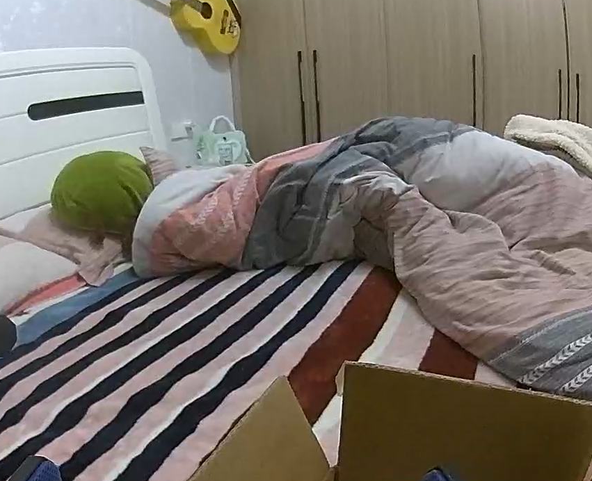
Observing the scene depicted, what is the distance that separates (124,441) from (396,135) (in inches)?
27.37

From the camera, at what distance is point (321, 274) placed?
32.75 inches

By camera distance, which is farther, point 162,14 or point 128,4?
point 162,14

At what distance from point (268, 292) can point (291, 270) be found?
0.120m

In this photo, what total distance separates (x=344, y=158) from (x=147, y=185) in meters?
0.420

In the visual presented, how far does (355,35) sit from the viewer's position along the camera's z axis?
75.14 inches

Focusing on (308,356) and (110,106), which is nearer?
(308,356)

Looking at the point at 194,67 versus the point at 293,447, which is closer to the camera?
the point at 293,447

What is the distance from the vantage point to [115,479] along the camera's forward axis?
332mm

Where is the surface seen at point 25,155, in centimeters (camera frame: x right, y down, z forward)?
(-76.7, -29.5, 106.7)

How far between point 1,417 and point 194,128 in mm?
1746

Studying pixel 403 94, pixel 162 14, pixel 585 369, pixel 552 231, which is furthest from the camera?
pixel 403 94

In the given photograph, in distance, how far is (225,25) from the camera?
199.8 cm

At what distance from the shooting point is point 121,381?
19.15 inches

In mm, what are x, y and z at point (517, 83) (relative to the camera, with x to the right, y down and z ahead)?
(1000, -759, 1662)

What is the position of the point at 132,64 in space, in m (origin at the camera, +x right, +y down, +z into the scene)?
(-0.585, -0.711, 1.474)

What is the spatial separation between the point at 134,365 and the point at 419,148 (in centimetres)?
61.7

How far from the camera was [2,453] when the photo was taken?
0.344 meters

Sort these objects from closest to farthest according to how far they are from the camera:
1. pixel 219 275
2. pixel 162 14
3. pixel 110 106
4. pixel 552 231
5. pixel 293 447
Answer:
pixel 293 447, pixel 552 231, pixel 219 275, pixel 110 106, pixel 162 14

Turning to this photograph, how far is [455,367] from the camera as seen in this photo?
1.691ft

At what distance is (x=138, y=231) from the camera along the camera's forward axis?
801 mm

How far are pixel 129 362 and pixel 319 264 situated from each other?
45.9 centimetres

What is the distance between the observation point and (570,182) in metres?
0.659
